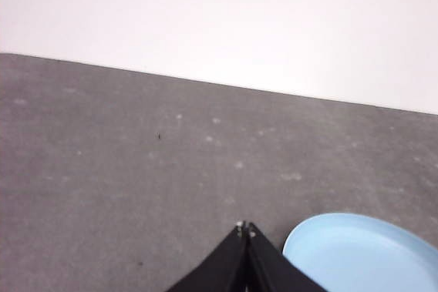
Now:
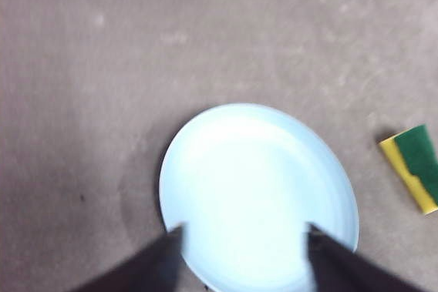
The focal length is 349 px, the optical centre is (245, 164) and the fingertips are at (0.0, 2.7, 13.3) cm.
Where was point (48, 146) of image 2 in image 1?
[198, 233]
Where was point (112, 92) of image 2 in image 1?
[245, 204]
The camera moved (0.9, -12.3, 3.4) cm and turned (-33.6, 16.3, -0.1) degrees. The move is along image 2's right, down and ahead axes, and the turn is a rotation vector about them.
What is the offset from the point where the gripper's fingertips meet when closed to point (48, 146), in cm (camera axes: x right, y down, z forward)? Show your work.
Match in image 1: (198, 233)
Lens distortion: small
Without the rotation = (198, 233) rotated by (33.6, -16.3, 0.1) degrees = (80, 15)
Shift in y = 15 - 146 = -131 px
Pixels from centre = 15 - 164 = -149 px
Depth = (focal length · move down - pixels from centre · move ahead) / shift = (349 · (-12.3) - (-149) · 3.4) / (-131) = (-4292.7 - (-506.6)) / (-131) = -3786.1 / (-131) = 28.9 cm
Right of the camera = (x - centre x) · depth / focal length = (48 - 245) · 28.9 / 349 = -16.3 cm
Down from the camera = (y - centre y) · depth / focal length = (146 - 164) · 28.9 / 349 = -1.5 cm
Offset = (right, down, depth) - fingertips = (-16.3, -1.5, 28.9) - (0.0, 2.7, 13.3) = (-16.3, -4.2, 15.6) cm
Between the fingers? no
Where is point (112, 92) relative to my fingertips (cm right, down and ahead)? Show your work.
Match in image 1: (245, 204)
Lens distortion: small
Without the rotation = (245, 204) rotated by (33.6, -16.3, 0.1) degrees = (134, -19)
Shift in y = -19 - 92 = -111 px
Pixels from centre = -19 - 164 = -183 px
Depth = (focal length · move down - pixels from centre · move ahead) / shift = (349 · (-12.3) - (-183) · 3.4) / (-111) = (-4292.7 - (-622.2)) / (-111) = -3670.5 / (-111) = 33.1 cm
Right of the camera = (x - centre x) · depth / focal length = (112 - 245) · 33.1 / 349 = -12.6 cm
Down from the camera = (y - centre y) · depth / focal length = (92 - 164) · 33.1 / 349 = -6.8 cm
Offset = (right, down, depth) - fingertips = (-12.6, -6.8, 33.1) - (0.0, 2.7, 13.3) = (-12.6, -9.5, 19.8) cm
Between the fingers? no
